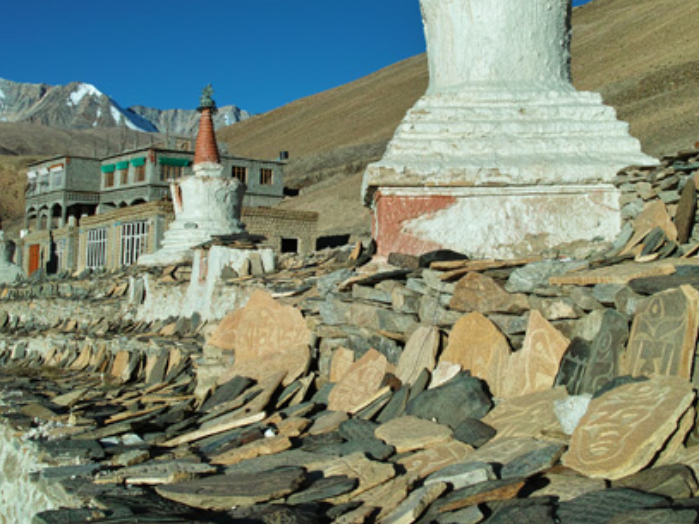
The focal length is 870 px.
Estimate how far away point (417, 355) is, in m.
5.664
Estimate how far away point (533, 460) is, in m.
4.145
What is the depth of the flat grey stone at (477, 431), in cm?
468.4
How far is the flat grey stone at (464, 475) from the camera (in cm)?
406.6
